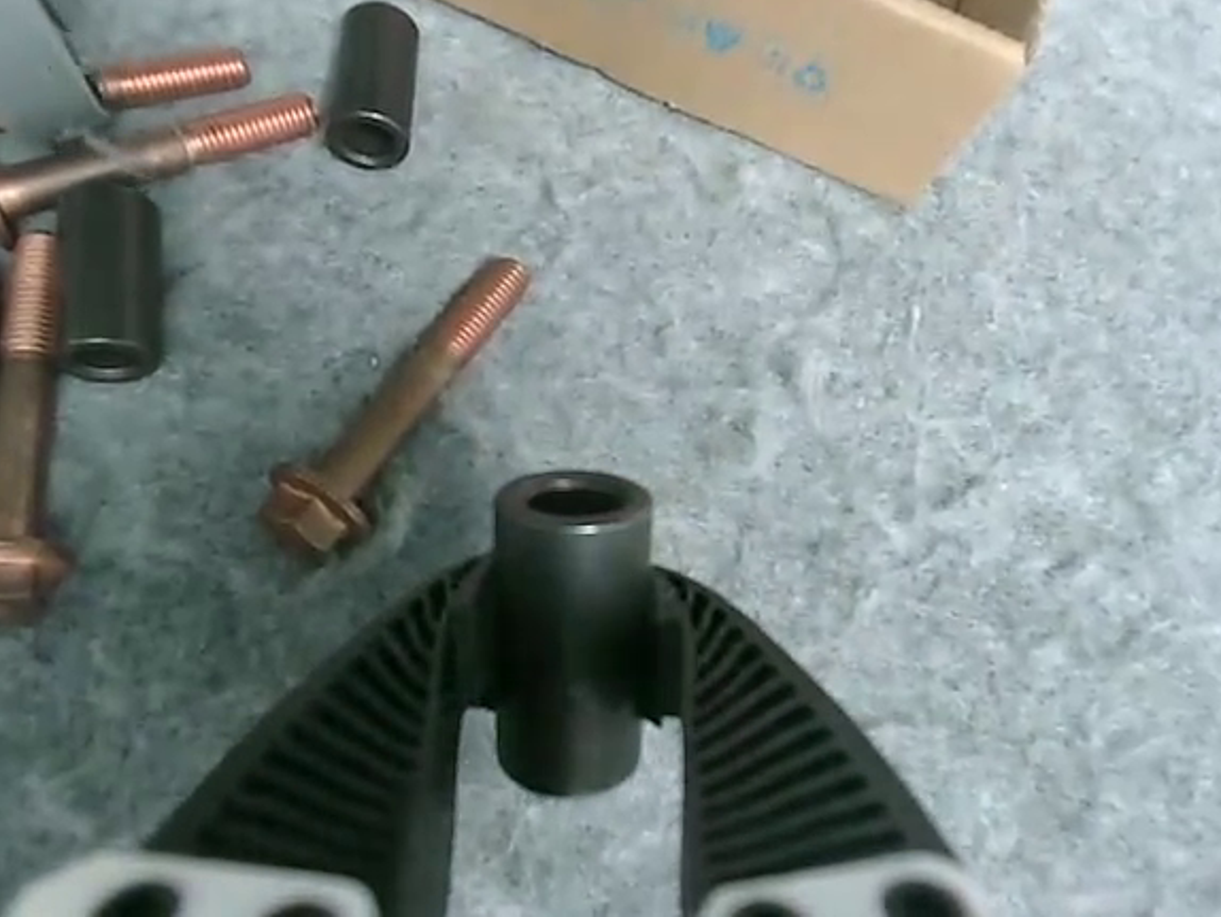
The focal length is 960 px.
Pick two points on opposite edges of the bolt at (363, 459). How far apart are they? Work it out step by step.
Real span ≈ 6.2 cm
Opposite edges: (279, 543), (501, 323)
Span in pixels = sqrt((501 - 279)^2 + (543 - 323)^2) = 313 px
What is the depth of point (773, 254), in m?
0.23
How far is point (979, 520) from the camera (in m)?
0.21
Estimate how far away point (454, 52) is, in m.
0.23
